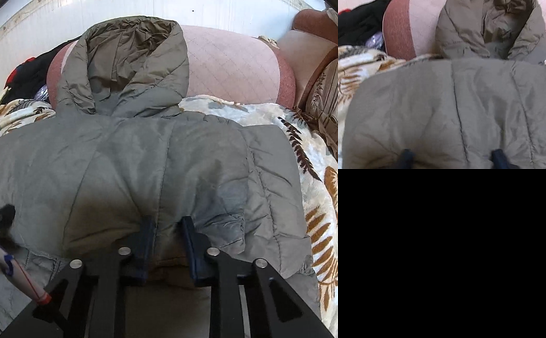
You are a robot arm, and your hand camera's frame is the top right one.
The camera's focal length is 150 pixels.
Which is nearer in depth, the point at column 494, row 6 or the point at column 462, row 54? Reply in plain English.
The point at column 462, row 54 is nearer the lens.
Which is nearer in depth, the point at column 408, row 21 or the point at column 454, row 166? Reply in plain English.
The point at column 454, row 166 is nearer the lens.
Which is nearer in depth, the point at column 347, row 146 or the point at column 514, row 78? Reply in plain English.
The point at column 347, row 146 is nearer the lens.
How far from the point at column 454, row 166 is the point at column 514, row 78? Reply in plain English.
Just about 12.0cm.
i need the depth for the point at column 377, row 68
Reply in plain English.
It's 37.0cm away.
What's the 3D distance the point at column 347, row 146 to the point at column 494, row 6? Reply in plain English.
Straight line: 43.0cm.
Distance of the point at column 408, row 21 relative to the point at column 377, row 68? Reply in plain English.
About 16.1cm, straight-line.
